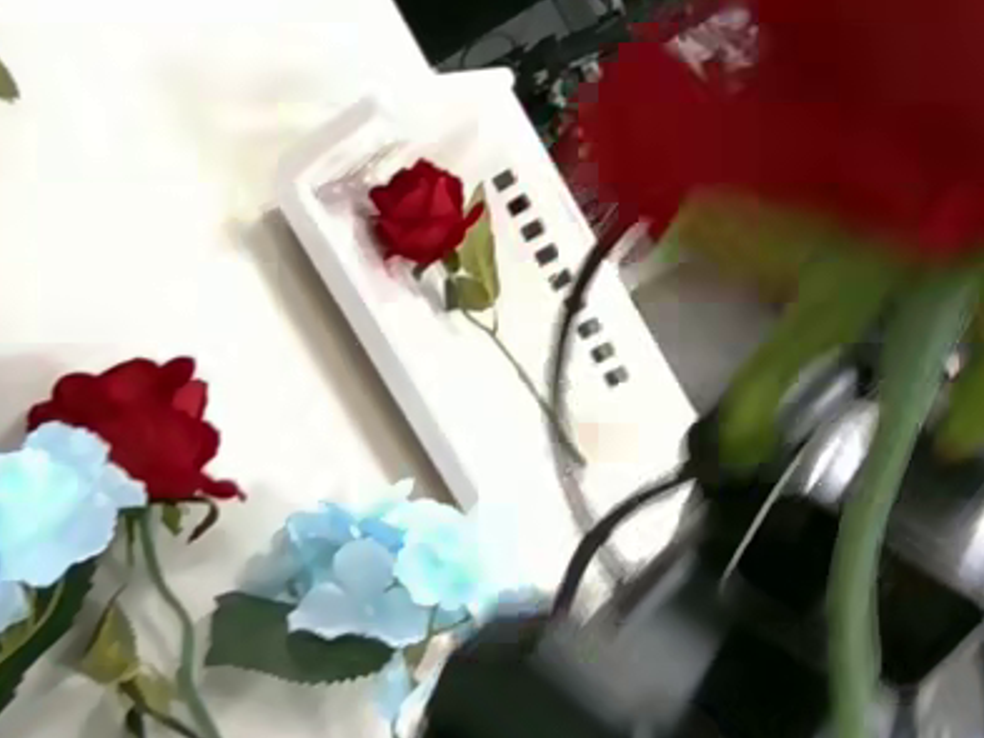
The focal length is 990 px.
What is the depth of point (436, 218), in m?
0.728
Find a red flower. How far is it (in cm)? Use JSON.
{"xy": [151, 424], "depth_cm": 41.5}
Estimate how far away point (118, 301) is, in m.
0.512
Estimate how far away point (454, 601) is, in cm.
45.5
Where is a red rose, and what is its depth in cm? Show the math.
Pixel: (421, 211)
Opposite edges: (378, 244), (461, 189)
Size in the image = sqrt((461 - 378)^2 + (244 - 189)^2) = 100 px
Real size: about 7.6 cm
Depth = focal length * real size / size in the image = 990 * 7.6 / 100 = 75.2 cm
